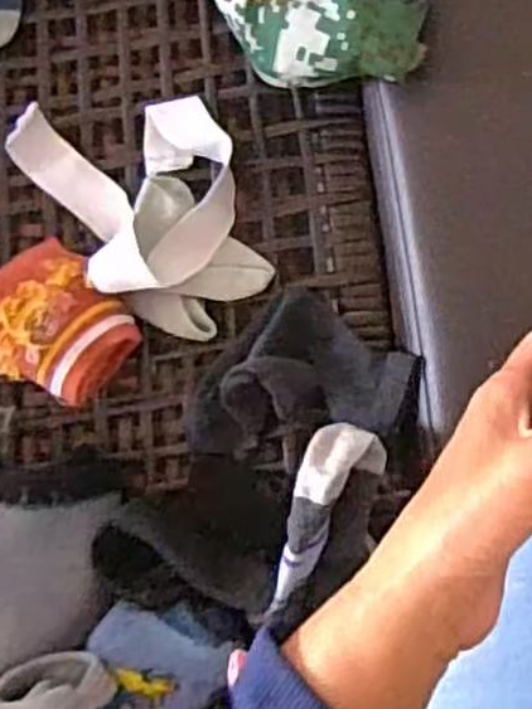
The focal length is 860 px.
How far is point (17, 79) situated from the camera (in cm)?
62.7

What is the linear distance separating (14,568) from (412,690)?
0.940 ft

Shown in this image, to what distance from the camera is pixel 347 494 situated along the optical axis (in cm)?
48.3

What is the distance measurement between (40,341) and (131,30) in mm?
233

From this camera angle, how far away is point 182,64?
609 mm

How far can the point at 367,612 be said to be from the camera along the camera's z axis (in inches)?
11.94

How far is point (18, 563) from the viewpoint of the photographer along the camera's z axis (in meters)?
0.543

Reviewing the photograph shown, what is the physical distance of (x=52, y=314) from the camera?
55.2 centimetres

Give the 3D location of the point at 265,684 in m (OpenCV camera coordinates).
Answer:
(0.003, 0.108, 0.326)

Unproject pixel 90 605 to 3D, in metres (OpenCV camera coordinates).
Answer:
(-0.092, 0.132, 0.541)

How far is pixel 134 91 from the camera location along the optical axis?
2.014 feet

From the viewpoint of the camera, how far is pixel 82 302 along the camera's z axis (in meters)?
0.551

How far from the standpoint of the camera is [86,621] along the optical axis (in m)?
0.540

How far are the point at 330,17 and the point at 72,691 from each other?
394 mm

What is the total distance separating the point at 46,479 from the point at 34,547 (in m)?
0.037

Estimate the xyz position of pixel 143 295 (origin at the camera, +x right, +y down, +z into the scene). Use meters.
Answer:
(-0.074, -0.040, 0.561)
